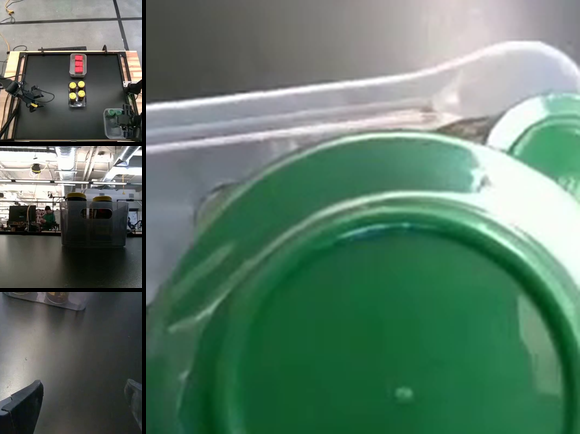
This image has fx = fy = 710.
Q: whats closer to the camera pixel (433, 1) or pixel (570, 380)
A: pixel (570, 380)
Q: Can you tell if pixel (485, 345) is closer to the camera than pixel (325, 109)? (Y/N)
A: Y
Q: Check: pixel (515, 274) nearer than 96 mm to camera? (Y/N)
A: Y
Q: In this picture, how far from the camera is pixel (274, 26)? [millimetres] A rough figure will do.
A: 286
